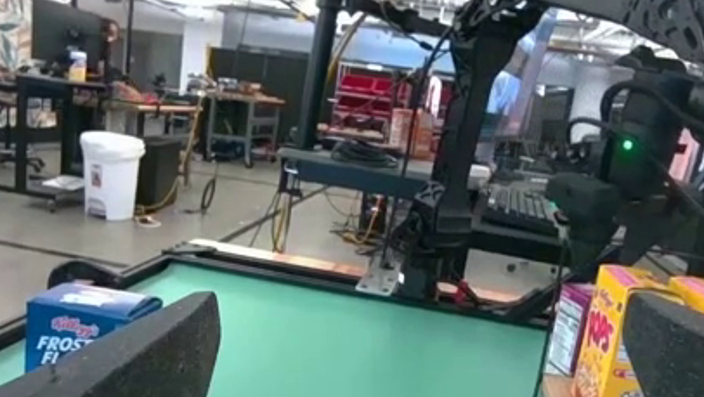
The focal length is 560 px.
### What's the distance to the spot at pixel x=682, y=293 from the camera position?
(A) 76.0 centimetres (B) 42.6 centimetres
(B)

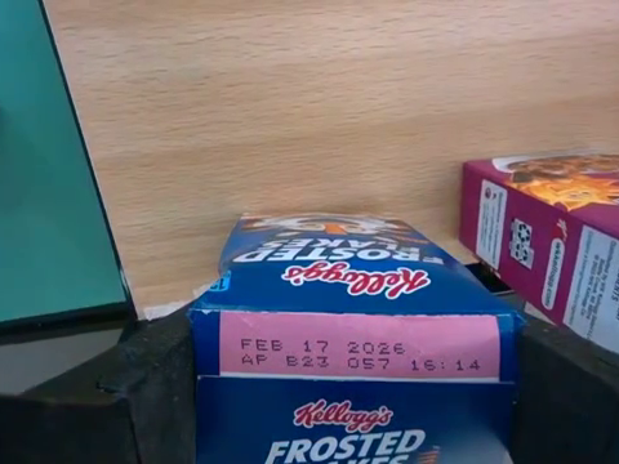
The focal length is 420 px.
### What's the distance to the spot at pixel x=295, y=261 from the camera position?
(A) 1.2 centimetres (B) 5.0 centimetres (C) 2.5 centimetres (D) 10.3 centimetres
(D)

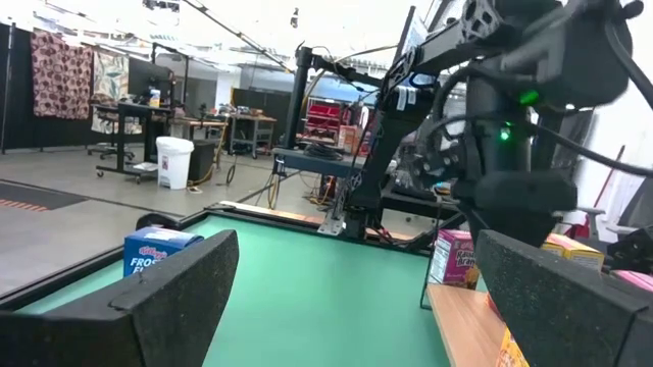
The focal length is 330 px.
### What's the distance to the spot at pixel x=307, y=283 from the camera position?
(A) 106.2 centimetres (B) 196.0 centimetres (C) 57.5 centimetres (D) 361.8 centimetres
(C)

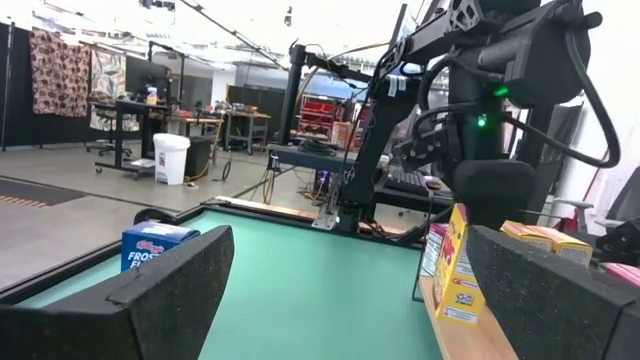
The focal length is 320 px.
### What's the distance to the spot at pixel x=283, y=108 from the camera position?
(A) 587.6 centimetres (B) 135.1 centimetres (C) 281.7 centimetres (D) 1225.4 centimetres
(B)

